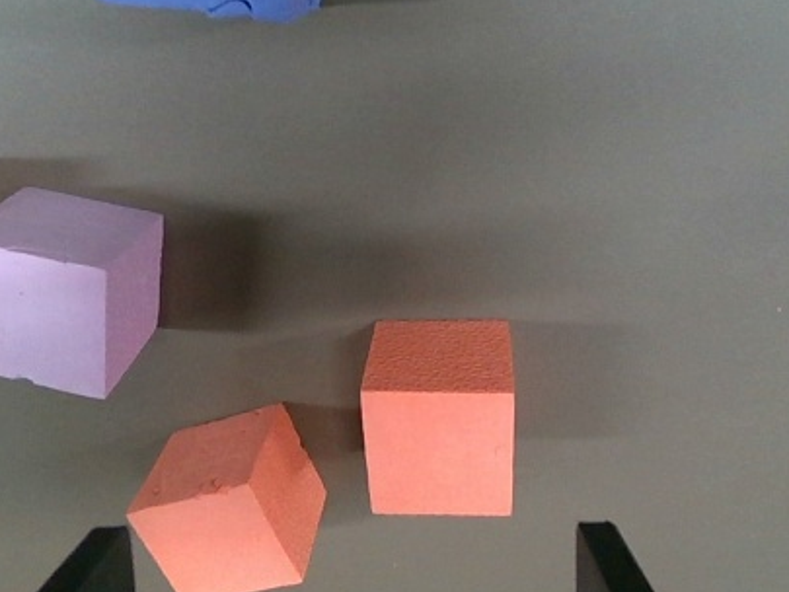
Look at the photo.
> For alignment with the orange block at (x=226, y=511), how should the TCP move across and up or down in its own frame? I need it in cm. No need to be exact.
Left: 6 cm and down: 7 cm.
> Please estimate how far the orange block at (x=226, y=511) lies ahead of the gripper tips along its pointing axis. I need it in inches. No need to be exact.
6 in.
